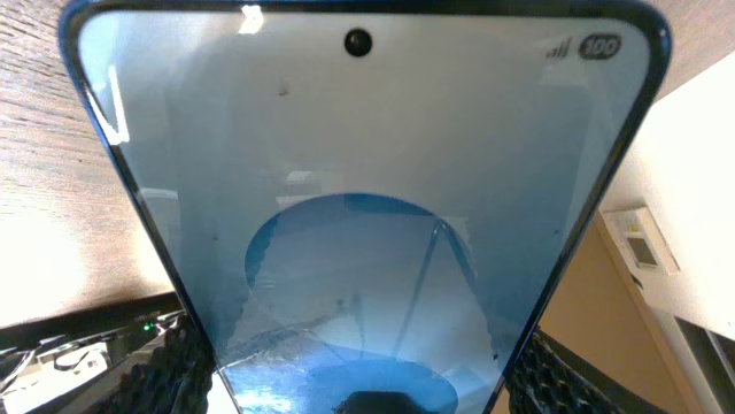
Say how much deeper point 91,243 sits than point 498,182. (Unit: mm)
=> 145
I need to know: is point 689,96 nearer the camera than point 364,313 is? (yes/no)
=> No.
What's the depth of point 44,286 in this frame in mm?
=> 253
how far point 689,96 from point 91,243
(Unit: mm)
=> 602
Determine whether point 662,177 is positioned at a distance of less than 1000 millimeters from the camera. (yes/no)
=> Yes.
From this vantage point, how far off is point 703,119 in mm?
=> 431
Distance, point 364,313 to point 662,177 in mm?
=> 657
